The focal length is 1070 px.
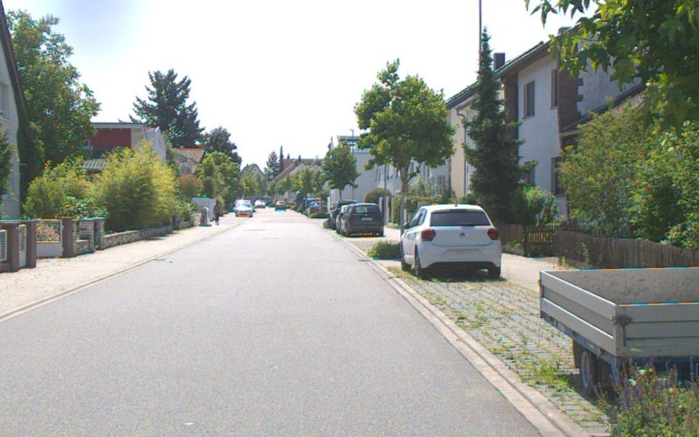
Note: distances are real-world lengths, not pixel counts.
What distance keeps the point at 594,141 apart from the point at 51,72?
30.3m

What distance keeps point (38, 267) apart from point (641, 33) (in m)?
20.5

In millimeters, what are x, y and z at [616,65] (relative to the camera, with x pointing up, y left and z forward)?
(848, -1548, 6320)

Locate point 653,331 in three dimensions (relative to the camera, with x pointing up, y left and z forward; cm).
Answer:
(-77, -214, 770)

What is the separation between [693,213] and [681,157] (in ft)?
9.32

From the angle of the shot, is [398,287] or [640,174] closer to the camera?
[398,287]

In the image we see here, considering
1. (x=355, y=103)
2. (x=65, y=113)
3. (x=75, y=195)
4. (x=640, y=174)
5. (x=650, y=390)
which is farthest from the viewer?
(x=65, y=113)

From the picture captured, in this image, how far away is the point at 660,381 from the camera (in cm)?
730

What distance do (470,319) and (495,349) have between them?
2783 millimetres

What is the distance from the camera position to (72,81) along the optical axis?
5218 centimetres

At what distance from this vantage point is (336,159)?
227 ft

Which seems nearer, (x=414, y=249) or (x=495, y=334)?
(x=495, y=334)

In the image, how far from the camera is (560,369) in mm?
9903

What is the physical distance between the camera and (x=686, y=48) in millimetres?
6074

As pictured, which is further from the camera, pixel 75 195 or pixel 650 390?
pixel 75 195

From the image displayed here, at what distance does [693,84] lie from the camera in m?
5.95

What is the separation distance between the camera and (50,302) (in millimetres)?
16792

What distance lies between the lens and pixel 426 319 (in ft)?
47.4

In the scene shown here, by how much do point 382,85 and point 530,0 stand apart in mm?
25040

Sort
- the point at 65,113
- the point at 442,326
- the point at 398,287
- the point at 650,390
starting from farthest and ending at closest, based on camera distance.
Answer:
the point at 65,113 > the point at 398,287 > the point at 442,326 > the point at 650,390

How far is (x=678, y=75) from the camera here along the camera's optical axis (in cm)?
615

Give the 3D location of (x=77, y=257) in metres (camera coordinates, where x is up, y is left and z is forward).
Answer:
(-1.01, 7.32, 28.48)

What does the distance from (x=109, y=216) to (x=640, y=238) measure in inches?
1005
